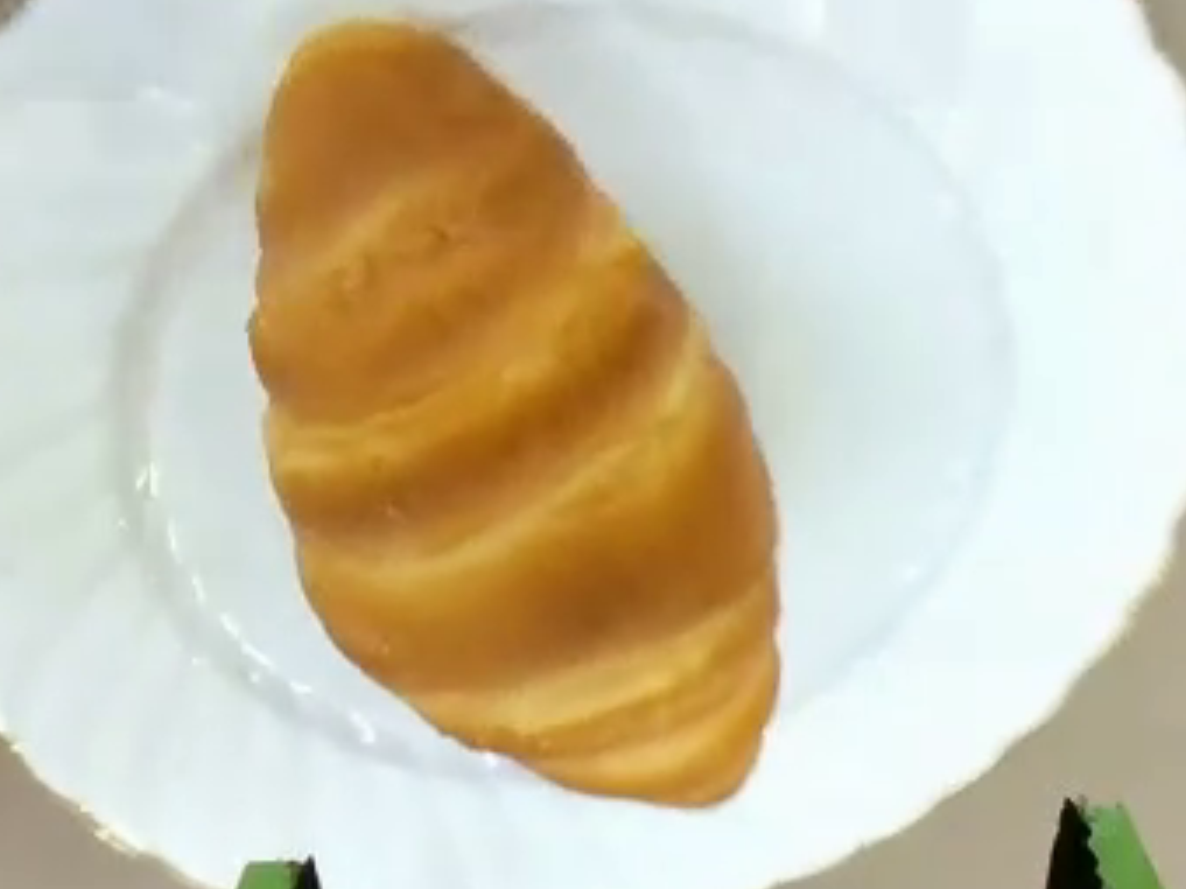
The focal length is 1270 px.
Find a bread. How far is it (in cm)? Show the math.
Pixel: (509, 446)
Edges: (274, 485), (715, 359)
Apparent size = √((715 − 274)² + (485 − 359)²) = 459 px
Actual size ≈ 6.2 cm
Distance from the camera = focal length × actual size ÷ apparent size = 1270 × 6.2 ÷ 459 = 17.2 cm
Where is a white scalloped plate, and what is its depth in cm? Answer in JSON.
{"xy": [890, 124], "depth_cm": 17.3}
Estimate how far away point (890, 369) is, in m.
0.199
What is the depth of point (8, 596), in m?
0.192
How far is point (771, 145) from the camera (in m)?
0.174
